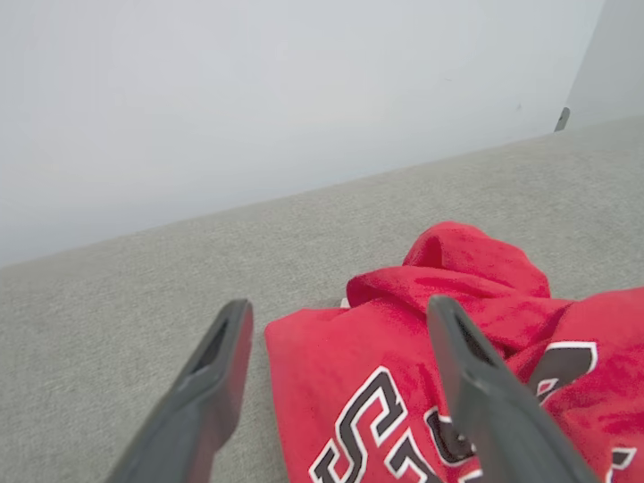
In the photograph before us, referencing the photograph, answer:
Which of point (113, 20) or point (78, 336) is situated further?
point (113, 20)

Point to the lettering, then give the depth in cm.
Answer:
[363,453], 20.6 cm

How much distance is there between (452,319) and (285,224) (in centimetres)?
30.8

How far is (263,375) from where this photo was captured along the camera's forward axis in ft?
0.901

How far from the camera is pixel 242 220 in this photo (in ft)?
1.306

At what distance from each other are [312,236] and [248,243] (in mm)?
53

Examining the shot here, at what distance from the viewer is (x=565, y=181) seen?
42.6 centimetres

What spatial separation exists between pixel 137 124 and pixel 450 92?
1.273 feet

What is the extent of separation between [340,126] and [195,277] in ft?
0.967

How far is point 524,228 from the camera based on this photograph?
37.1 cm

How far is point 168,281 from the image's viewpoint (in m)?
0.345

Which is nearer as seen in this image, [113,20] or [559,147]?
[113,20]

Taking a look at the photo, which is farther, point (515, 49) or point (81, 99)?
point (515, 49)

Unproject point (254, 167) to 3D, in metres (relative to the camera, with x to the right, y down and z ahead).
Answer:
(-0.083, -0.091, 0.546)

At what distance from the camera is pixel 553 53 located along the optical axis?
0.597m

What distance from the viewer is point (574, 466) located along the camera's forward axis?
58 millimetres

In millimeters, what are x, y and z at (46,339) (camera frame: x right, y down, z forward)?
(-191, 69, 311)

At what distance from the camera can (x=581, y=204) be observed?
39.6 centimetres
